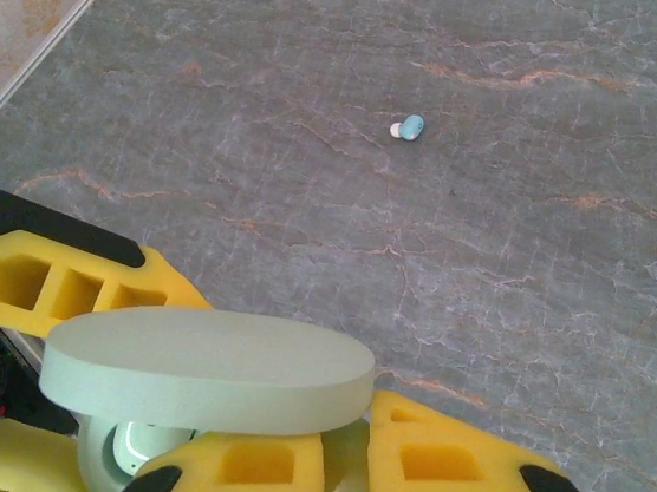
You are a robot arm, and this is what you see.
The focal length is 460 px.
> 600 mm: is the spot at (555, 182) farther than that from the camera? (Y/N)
N
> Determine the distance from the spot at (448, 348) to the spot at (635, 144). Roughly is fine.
208 mm
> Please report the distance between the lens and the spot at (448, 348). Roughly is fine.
336 mm
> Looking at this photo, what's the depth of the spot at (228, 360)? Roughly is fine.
79 mm
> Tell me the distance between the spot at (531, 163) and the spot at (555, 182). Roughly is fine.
24 mm
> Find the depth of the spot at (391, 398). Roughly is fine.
86 mm
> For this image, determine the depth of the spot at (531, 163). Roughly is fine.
352 mm
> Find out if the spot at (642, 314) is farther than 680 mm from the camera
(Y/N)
N
